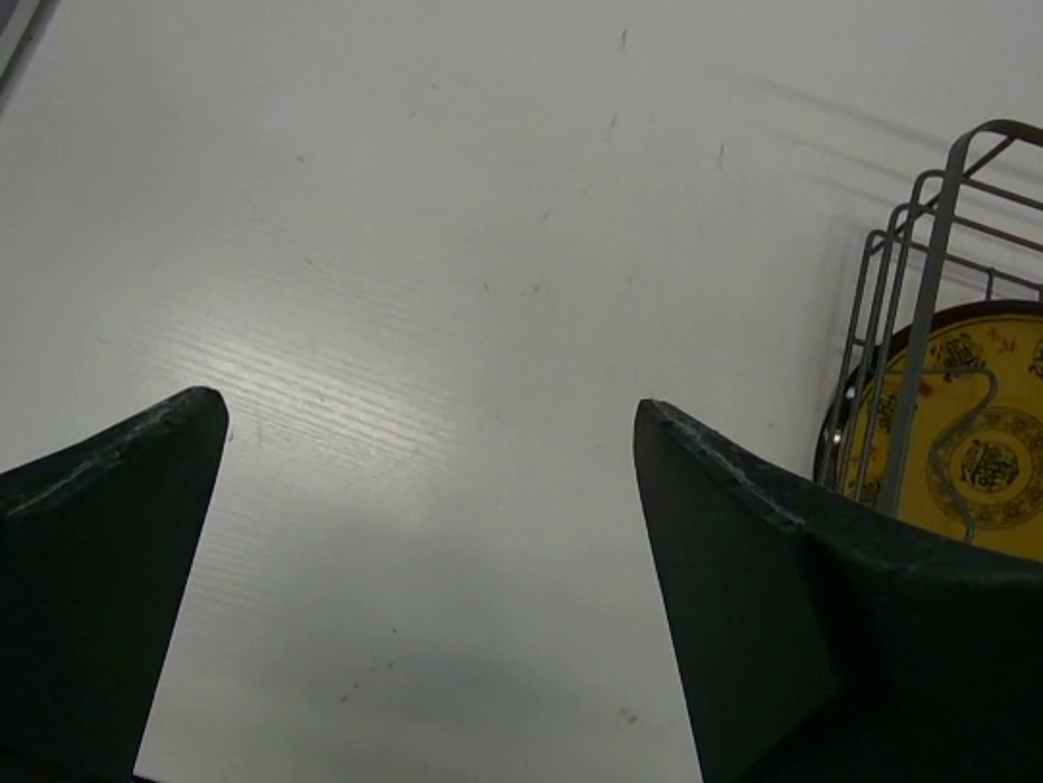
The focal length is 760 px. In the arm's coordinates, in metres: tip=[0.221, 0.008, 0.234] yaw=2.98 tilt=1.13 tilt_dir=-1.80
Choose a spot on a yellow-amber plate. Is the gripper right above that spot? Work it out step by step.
Yellow-amber plate: at (1001, 459)
Going straight down, the gripper lands at: (385, 471)
Error right in the picture ≈ 0.261 m
Error up in the picture ≈ 0.002 m
Picture right, in the arm's axes = (cos(yaw), sin(yaw)) = (cos(2.98), sin(2.98)) = (-0.987, 0.161)
Picture up, in the arm's axes = (-sin(yaw), cos(yaw)) = (-0.161, -0.987)
Move = error right · picture right + error up · picture up = 0.261 · (-0.987, 0.161) + 0.002 · (-0.161, -0.987) = (-0.258, 0.040) m
Goal = tip + move = (0.221, 0.008) + (-0.258, 0.040) = (-0.037, 0.048) m
Length of the move = √((-0.258)² + 0.040²) = 0.261 m
Lined up (within 0.02 m)? 0.261 ≥ 0.02, so no
